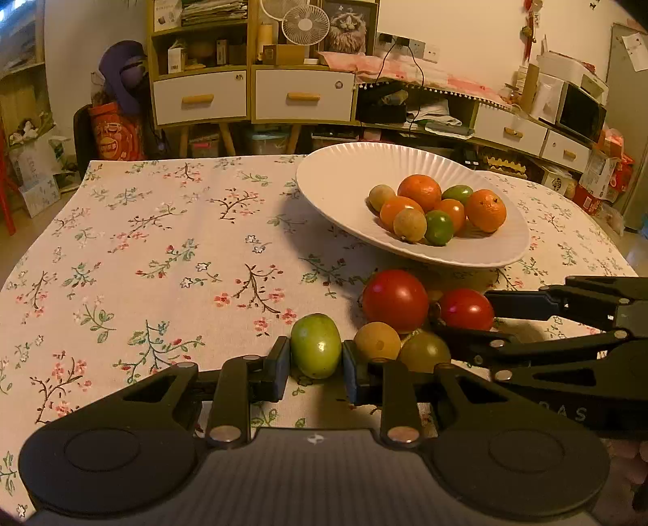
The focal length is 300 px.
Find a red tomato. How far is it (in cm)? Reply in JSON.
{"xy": [395, 298], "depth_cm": 16.0}
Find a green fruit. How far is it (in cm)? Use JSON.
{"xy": [316, 344], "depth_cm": 13.8}
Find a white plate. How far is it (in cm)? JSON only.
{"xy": [336, 178], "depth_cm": 26.6}
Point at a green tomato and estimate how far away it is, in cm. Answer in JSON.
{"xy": [460, 192], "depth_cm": 24.3}
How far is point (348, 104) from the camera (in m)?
0.981
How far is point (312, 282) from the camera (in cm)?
20.4
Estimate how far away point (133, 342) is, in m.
0.156
